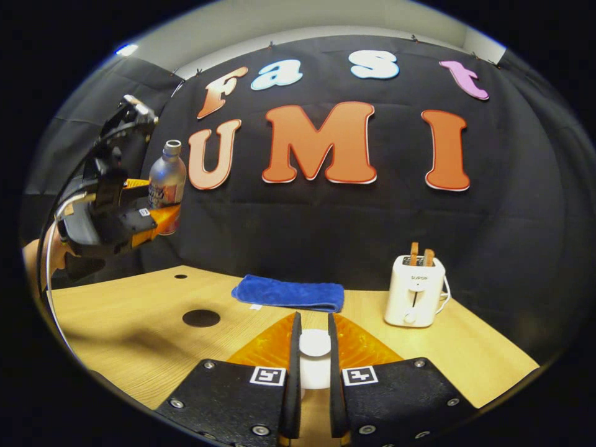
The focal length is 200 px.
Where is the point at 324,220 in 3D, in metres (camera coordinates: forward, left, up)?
(0.606, -0.081, 0.010)

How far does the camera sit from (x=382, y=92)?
47.4cm

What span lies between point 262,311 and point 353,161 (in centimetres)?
54.8

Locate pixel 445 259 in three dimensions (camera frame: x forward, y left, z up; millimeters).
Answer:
(478, -451, -125)

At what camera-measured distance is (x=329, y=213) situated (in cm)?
59.8

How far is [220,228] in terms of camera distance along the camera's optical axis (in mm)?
747

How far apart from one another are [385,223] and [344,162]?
0.787 feet

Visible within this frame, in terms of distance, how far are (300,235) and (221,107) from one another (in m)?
0.75

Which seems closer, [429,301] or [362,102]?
[429,301]

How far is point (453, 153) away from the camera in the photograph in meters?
0.42

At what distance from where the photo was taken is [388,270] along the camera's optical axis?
1.831 feet

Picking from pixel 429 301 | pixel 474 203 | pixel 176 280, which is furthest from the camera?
pixel 176 280

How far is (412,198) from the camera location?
49.8cm

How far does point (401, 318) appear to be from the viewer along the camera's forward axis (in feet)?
1.14

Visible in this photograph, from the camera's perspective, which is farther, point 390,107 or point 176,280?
point 176,280

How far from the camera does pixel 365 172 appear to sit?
1.767ft

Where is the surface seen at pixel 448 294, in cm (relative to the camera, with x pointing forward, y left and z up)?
(43.8, -45.5, -24.5)

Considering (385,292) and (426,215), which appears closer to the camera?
(426,215)

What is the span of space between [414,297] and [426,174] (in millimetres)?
388

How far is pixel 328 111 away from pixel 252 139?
0.949 ft

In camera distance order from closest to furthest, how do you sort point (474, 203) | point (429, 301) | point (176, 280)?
1. point (429, 301)
2. point (474, 203)
3. point (176, 280)

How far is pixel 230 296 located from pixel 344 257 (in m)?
0.39

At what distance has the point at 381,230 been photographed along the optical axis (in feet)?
1.80
